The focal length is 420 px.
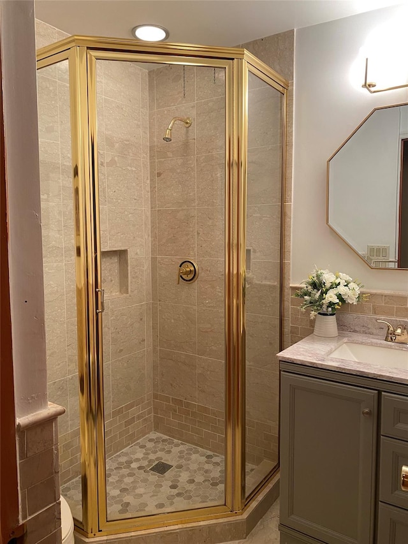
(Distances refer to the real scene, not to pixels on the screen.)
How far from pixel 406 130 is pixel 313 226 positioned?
613 millimetres

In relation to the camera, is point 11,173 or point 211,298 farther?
point 211,298

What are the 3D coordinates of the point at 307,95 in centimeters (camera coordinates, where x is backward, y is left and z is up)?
(-220, -54, 92)

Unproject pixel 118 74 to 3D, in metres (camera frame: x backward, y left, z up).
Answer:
(-1.81, 0.36, 0.84)

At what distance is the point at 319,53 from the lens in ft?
7.04

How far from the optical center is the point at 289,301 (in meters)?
2.32

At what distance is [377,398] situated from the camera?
1.62m

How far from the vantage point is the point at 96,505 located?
186cm

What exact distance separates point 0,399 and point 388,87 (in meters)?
2.03

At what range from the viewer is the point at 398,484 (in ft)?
5.17

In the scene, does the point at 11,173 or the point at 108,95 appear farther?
the point at 108,95

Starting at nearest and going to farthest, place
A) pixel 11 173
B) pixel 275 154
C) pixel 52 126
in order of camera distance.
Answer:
pixel 11 173 < pixel 52 126 < pixel 275 154

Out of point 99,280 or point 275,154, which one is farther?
point 275,154

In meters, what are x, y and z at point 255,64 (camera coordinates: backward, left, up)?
(-1.94, -0.23, 0.95)

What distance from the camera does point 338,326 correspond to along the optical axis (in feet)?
7.16

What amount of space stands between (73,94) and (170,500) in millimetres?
1839

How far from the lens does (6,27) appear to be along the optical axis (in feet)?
2.29

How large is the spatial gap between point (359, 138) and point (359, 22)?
1.78 ft

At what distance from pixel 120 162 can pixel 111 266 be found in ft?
1.52

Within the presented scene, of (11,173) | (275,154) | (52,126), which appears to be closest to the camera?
(11,173)

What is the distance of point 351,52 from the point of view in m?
2.06

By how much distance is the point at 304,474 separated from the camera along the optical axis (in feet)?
5.95

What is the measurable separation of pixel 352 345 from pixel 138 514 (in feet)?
4.11
